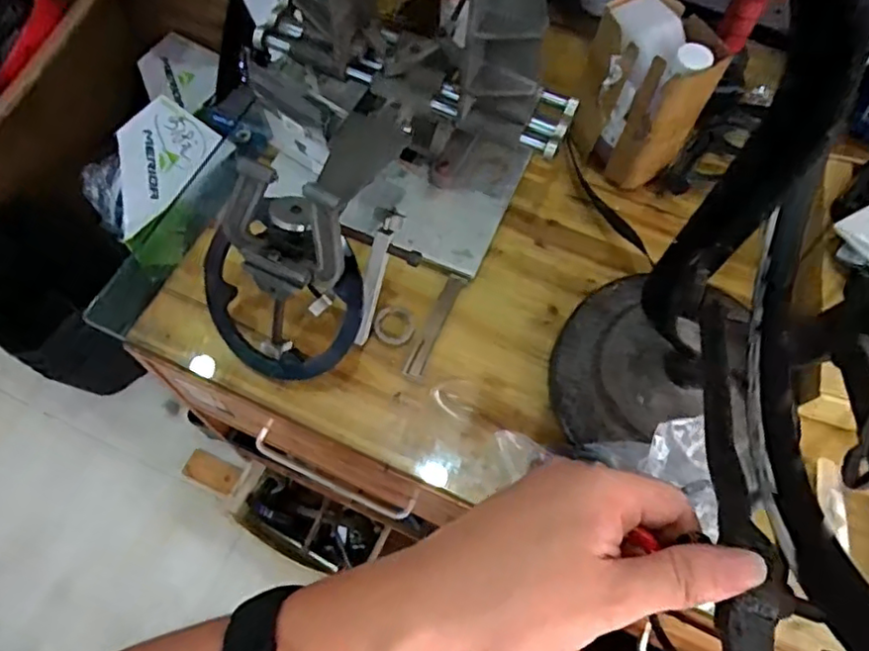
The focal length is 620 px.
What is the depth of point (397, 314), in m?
0.673
